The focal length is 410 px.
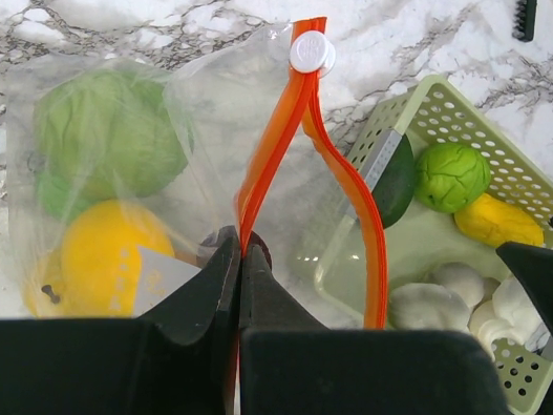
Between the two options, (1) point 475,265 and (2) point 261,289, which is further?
(1) point 475,265

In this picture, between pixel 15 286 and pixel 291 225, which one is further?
pixel 291 225

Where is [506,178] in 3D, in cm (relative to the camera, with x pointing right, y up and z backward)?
(23.4, 3.0, -42.7)

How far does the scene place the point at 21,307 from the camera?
31.5cm

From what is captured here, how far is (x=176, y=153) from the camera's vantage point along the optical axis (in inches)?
12.93

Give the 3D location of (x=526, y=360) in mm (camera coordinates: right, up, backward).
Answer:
(262, -161, -441)

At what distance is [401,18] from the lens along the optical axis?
1.407ft

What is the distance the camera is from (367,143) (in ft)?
1.257

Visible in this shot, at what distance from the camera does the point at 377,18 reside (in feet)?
1.371

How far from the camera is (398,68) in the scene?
0.431m

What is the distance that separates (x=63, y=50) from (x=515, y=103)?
48.8cm

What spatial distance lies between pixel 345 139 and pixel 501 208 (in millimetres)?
181

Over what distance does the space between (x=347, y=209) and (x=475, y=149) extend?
16.4 centimetres

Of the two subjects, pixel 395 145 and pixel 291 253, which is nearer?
pixel 395 145

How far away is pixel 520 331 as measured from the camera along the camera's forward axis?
43.3 cm

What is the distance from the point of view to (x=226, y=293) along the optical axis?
0.094 meters

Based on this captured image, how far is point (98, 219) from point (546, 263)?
290mm

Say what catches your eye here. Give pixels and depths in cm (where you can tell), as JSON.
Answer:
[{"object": "green fruit", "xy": [108, 140], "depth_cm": 30.3}, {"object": "yellow fruit", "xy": [113, 261], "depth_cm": 23.8}, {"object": "white slider", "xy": [311, 52]}]
